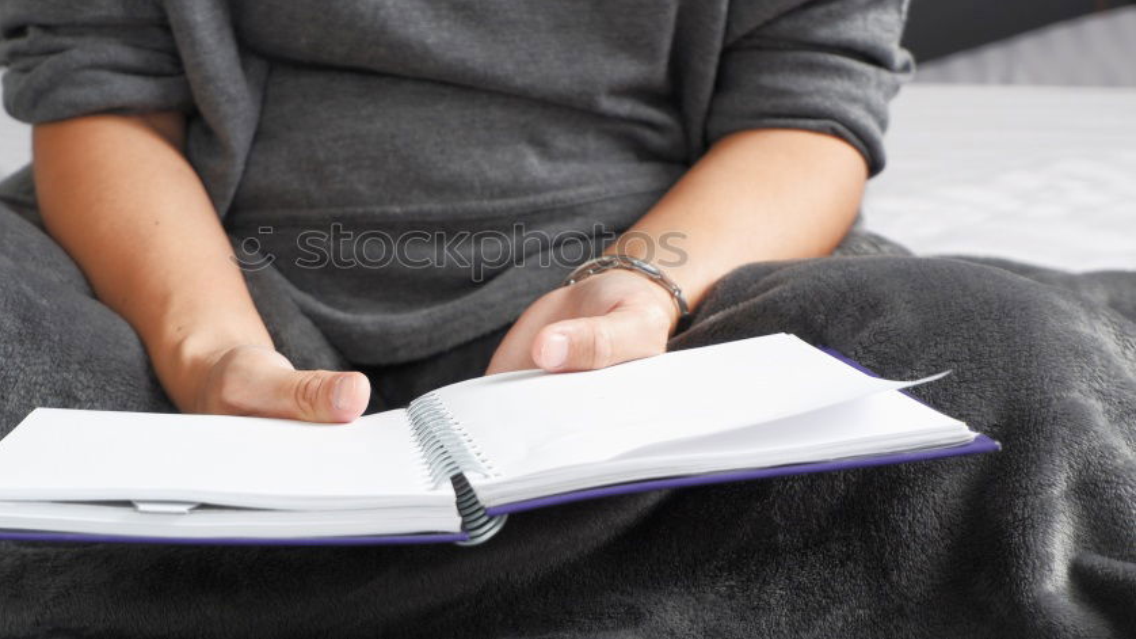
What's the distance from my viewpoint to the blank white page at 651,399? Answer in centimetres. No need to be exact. 73 centimetres
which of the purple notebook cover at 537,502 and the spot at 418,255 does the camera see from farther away the spot at 418,255
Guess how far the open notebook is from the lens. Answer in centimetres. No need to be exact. 71 centimetres
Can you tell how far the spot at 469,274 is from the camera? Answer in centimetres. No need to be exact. 99 centimetres
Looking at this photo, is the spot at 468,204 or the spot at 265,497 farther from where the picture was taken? the spot at 468,204
